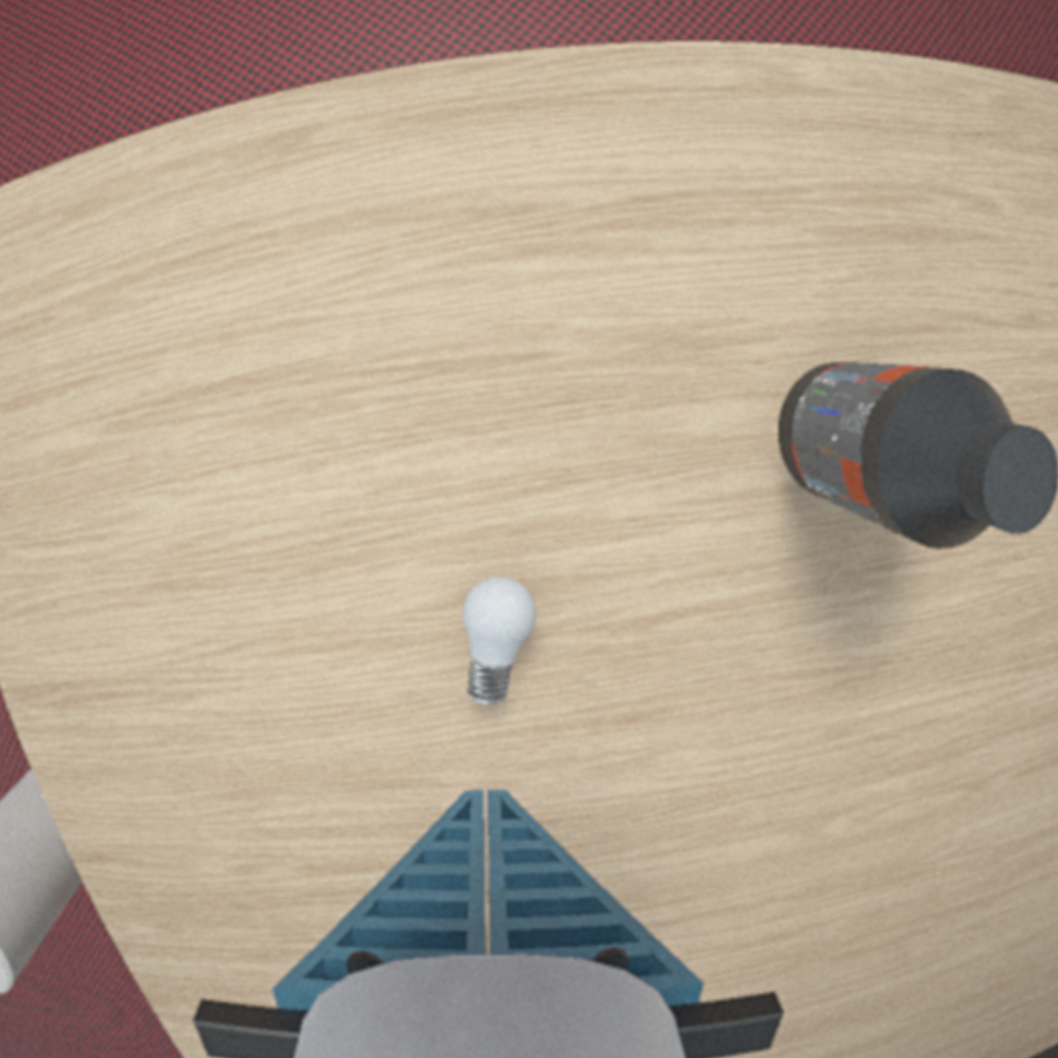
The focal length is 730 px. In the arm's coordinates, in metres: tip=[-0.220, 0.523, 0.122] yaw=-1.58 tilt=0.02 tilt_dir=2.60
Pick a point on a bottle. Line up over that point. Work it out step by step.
Bottle: pixel (916, 450)
Going straight down, the gripper lands at: (486, 640)
Error right in the picture ≈ 0.124 m
Error up in the picture ≈ 0.081 m
Picture right, in the arm's axes = (cos(yaw), sin(yaw)) = (cos(-1.58), sin(-1.58)) = (-0.009, -1.000)
Picture up, in the arm's axes = (-sin(yaw), cos(yaw)) = (1.000, -0.009)
Move = error right × picture right + error up × picture up = 0.124 × (-0.009, -1.000) + 0.081 × (1.000, -0.009) = (0.080, -0.125) m
Goal = tip + move = (-0.220, 0.523) + (0.080, -0.125) = (-0.140, 0.398) m
Length of the move = √(0.080² + (-0.125)²) = 0.148 m
Lined up before the move (within 0.02 m)? 0.148 ≥ 0.02, so no
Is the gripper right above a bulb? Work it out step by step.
Bulb: pixel (496, 634)
Going straight down, the gripper lands at: (486, 640)
Error right in the picture ≈ 0.004 m
Error up in the picture ≈ 0.003 m
Picture right, in the arm's axes = (cos(yaw), sin(yaw)) = (cos(-1.58), sin(-1.58)) = (-0.009, -1.000)
Picture up, in the arm's axes = (-sin(yaw), cos(yaw)) = (1.000, -0.009)
Move = error right × picture right + error up × picture up = 0.004 × (-0.009, -1.000) + 0.003 × (1.000, -0.009) = (0.003, -0.004) m
Goal = tip + move = (-0.220, 0.523) + (0.003, -0.004) = (-0.217, 0.519) m
Length of the move = √(0.003² + (-0.004)²) = 0.005 m
Lined up (within 0.02 m)? 0.005 < 0.02, so yes
